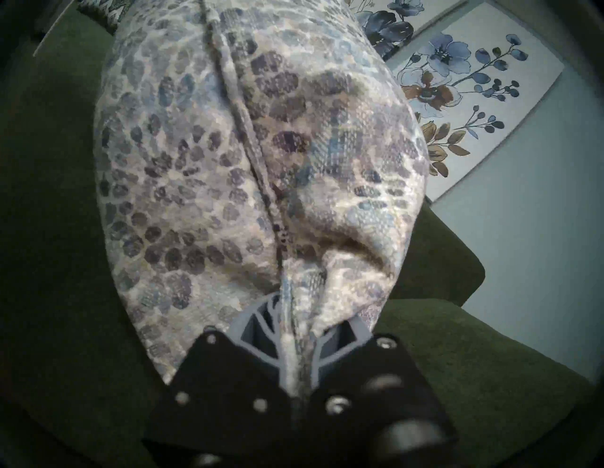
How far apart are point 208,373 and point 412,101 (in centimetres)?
127.1

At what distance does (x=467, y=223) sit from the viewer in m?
0.894

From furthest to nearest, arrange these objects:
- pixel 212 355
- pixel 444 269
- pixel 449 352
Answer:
1. pixel 444 269
2. pixel 449 352
3. pixel 212 355

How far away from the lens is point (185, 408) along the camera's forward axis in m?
0.050

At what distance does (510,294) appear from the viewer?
804 mm

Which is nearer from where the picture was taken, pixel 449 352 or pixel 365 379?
pixel 365 379

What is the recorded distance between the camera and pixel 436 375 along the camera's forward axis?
0.576 feet

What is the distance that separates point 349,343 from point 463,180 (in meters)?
1.111

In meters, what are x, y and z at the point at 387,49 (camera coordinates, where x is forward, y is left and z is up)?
(1.056, -0.467, 0.960)

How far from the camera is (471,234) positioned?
886 mm

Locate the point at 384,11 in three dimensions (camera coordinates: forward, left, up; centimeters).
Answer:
(107.3, -49.8, 127.2)

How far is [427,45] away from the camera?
0.981m

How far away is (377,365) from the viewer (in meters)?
0.065

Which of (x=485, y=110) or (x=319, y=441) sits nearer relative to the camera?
(x=319, y=441)

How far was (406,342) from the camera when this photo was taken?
0.245 metres

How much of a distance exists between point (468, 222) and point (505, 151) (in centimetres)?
37.0

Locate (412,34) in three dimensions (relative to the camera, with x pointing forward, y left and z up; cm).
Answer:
(101.1, -60.9, 105.0)

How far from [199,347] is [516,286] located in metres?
1.203

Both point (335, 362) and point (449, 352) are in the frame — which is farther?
point (449, 352)

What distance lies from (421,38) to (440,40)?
104mm

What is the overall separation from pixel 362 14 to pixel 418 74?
56.8 centimetres

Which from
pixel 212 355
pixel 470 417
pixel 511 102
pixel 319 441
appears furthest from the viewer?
pixel 511 102

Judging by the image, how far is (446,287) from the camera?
568 mm
